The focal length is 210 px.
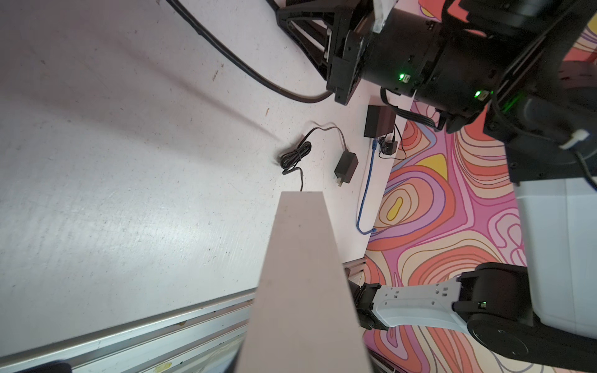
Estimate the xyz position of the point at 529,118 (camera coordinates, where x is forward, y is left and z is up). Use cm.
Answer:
(14.5, -15.9, 4.2)

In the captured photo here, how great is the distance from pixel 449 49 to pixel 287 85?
0.534 feet

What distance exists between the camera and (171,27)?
15.2 cm

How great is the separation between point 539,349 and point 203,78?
17.89 inches

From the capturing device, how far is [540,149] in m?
0.150

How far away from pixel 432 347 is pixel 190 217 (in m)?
0.855

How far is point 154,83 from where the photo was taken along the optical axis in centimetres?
15.2

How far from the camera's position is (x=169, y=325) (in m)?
0.211

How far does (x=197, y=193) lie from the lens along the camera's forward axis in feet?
0.656

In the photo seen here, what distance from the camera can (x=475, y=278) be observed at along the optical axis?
0.316m

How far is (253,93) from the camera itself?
22.2 cm

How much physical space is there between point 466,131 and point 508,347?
2.226ft

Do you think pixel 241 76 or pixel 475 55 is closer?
pixel 475 55

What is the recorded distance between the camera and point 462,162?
726 mm

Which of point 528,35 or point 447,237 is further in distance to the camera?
point 447,237

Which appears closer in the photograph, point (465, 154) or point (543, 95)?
point (543, 95)

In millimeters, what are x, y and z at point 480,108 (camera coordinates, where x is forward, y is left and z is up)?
(174, -150, 58)
